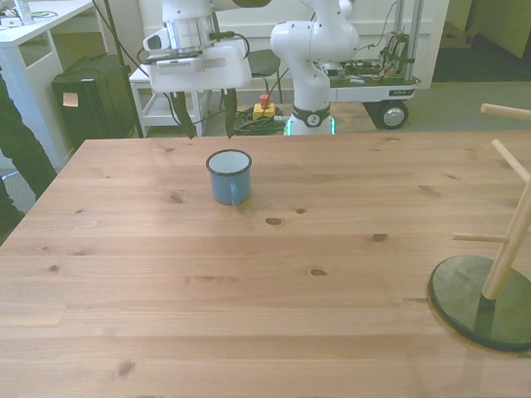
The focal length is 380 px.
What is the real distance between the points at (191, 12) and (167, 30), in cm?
5.6
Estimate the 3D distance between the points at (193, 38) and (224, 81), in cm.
9.0
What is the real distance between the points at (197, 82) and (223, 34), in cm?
9.9
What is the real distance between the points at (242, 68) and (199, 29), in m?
0.097
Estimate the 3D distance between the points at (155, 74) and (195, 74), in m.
0.087
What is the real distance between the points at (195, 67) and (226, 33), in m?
0.085
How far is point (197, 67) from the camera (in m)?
0.696
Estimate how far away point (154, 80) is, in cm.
73.8
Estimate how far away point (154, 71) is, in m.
0.730
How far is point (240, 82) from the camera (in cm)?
67.9
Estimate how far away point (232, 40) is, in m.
0.666
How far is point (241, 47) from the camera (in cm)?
66.6
